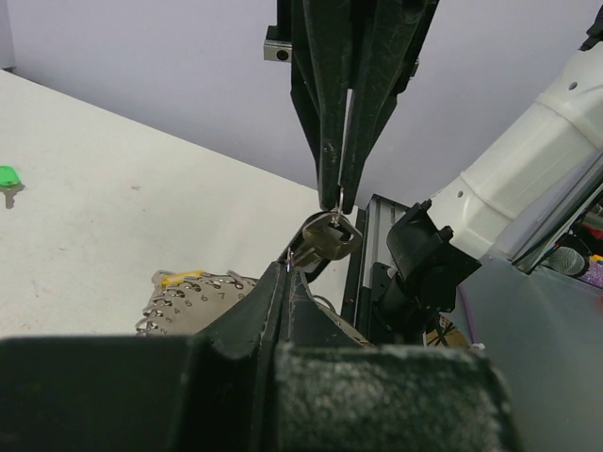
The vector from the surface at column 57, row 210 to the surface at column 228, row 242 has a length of 20 centimetres.
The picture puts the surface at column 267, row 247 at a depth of 50 centimetres.
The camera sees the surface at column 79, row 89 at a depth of 71 centimetres.
